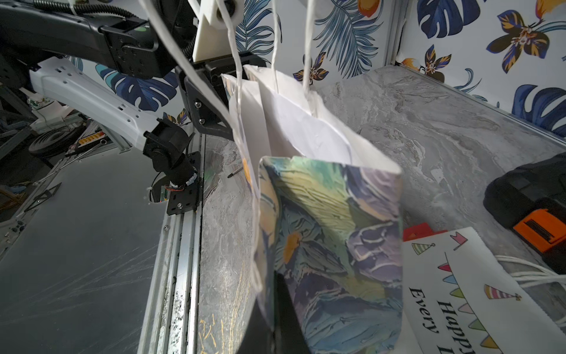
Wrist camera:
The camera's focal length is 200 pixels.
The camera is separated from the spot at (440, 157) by 0.417 meters.
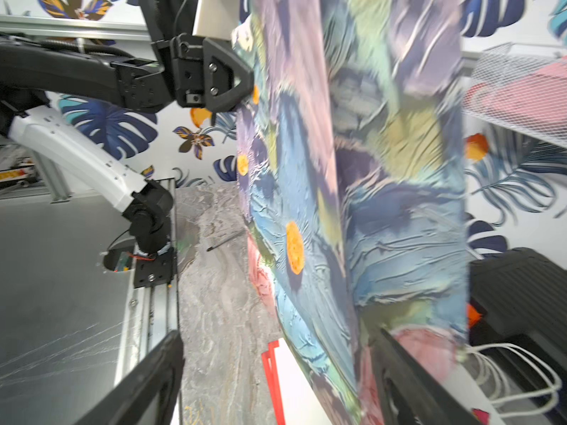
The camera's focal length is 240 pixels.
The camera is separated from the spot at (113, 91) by 0.327 meters.
